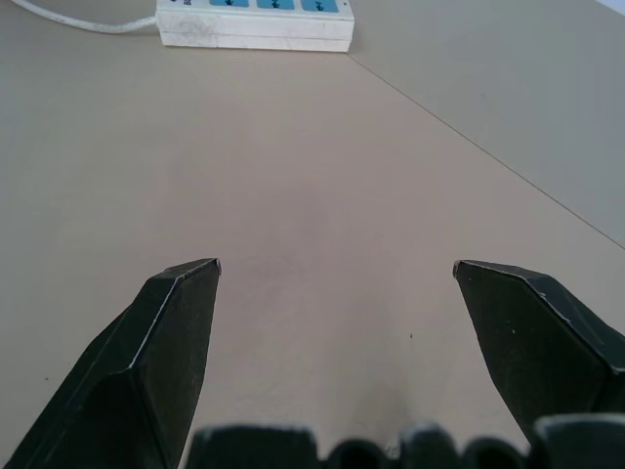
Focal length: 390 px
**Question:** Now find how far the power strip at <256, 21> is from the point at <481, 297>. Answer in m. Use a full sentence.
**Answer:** The straight-line distance between the point at <481, 297> and the power strip at <256, 21> is 0.346m.

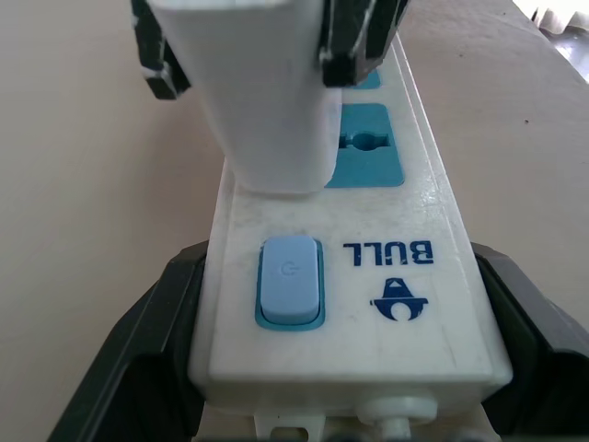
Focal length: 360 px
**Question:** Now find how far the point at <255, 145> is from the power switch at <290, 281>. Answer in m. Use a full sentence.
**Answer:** The straight-line distance between the power switch at <290, 281> and the point at <255, 145> is 0.028m.

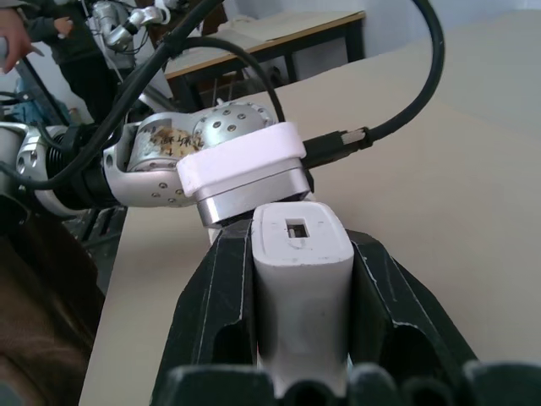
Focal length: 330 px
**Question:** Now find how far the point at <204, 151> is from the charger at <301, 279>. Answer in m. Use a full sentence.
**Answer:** The straight-line distance between the charger at <301, 279> and the point at <204, 151> is 0.072m.

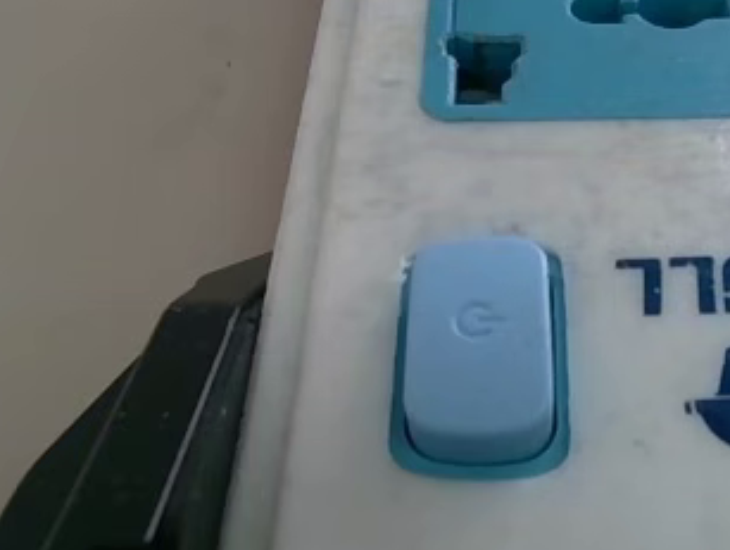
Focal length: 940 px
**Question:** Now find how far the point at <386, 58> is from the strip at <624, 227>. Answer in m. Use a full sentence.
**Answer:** The straight-line distance between the strip at <624, 227> and the point at <386, 58> is 0.031m.

